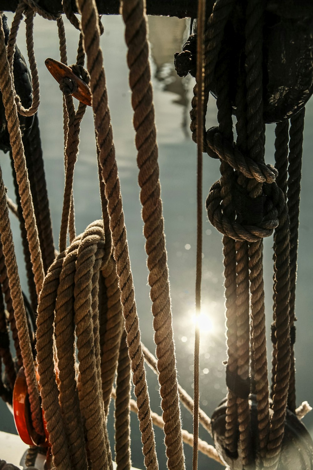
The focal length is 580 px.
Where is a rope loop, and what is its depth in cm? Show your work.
Position in the image: (238, 158)
Edges: (206, 136), (273, 181)
Apparent size = √((273 − 206)² + (181 − 136)²) = 81 px
Actual size ≈ 14.7 cm
Distance from the camera = focal length × actual size / apparent size = 580 × 14.7 / 81 = 105.3 cm
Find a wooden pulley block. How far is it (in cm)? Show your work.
Position in the image: (25, 413)
Edges: (17, 373), (32, 445)
Apparent size = √((32 − 17)² + (445 − 373)²) = 74 px
Actual size ≈ 16.9 cm
Distance from the camera = focal length × actual size / apparent size = 580 × 16.9 / 74 = 132.5 cm
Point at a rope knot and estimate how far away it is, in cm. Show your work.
Position in the image: (241, 221)
Edges: (208, 215), (283, 209)
Apparent size = √((283 − 208)² + (215 − 209)²) = 75 px
Actual size ≈ 14.5 cm
Distance from the camera = focal length × actual size / apparent size = 580 × 14.5 / 75 = 112.1 cm
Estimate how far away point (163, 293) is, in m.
0.932
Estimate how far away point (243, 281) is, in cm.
117.5
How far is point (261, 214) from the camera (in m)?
1.121
